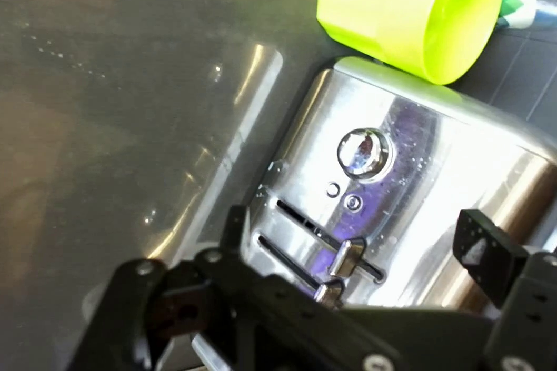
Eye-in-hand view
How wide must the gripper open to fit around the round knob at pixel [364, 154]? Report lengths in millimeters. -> roughly 35 mm
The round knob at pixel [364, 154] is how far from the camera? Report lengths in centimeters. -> roughly 26.1 cm
